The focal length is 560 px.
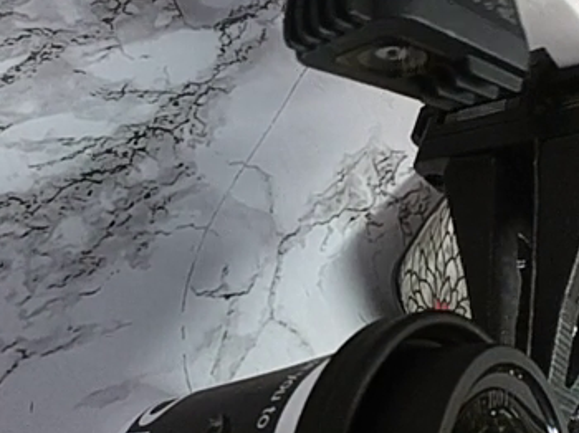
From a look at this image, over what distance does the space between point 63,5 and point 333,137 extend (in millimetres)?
155

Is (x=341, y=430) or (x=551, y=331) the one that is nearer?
(x=341, y=430)

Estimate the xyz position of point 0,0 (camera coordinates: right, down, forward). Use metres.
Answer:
(-0.109, -0.076, 0.179)

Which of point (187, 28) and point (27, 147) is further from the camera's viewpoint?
point (187, 28)

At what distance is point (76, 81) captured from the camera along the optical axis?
0.639 ft

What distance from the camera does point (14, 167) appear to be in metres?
0.170

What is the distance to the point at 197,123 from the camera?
9.13 inches

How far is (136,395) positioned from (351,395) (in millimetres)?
114

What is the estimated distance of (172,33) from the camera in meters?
0.235

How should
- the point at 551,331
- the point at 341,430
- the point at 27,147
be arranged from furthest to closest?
the point at 27,147, the point at 551,331, the point at 341,430

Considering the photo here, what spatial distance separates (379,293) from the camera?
28.2 centimetres

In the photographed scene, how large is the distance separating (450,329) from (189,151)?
0.146 m

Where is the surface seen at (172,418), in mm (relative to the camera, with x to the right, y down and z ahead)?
(-32, 54, 141)

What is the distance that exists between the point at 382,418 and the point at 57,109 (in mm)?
157

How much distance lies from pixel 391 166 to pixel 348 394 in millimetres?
249

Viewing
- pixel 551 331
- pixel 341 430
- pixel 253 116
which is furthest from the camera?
pixel 253 116

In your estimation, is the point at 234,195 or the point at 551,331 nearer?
the point at 551,331

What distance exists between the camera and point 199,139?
23.0 cm

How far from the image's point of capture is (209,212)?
0.224 meters

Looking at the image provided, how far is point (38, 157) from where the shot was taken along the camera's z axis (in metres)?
0.177

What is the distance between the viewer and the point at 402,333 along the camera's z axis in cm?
10.1

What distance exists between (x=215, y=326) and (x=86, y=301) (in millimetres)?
53

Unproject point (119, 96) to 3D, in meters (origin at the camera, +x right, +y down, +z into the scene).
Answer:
(-0.067, -0.045, 0.207)
